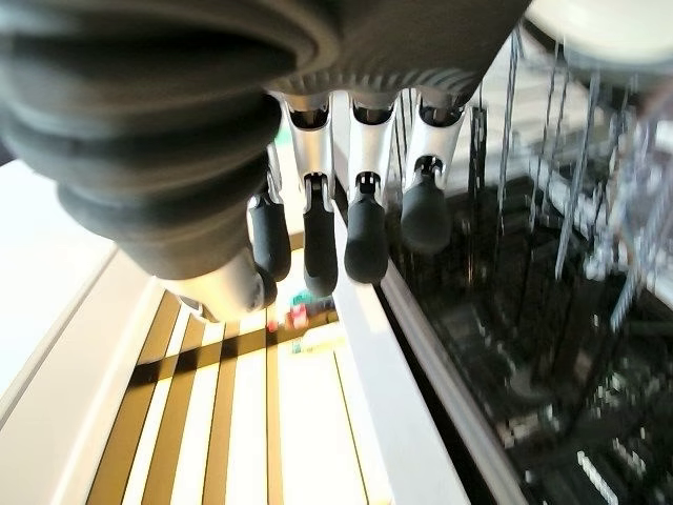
How far back from the lens is the spot at 366,262 in inches? 5.1
What is the distance between the camera and the spot at 125,187 in inches? 1.9
From where this photo was taken, how far away is the spot at 229,21 in inches? 1.9
Compute the norm of the vector from the spot at 187,255 to the spot at 366,262. I need it in inches. 3.2
Please tell me the depth of the spot at 408,206 as seen from the camera. I need it in inches. 5.0
Would the spot at 63,202 be farther from the viewpoint than the spot at 308,276? Reply YES or NO. NO
How far away does the spot at 187,255 sit from the point where this was shot in inches? 2.4
